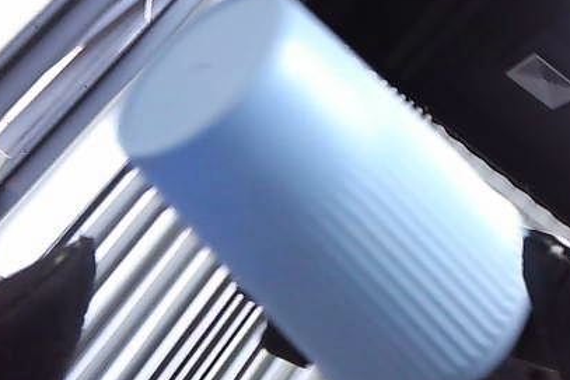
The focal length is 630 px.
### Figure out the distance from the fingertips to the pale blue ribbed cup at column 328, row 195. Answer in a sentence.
The gap between the jaw tips and the pale blue ribbed cup at column 328, row 195 is about 0.066 m.

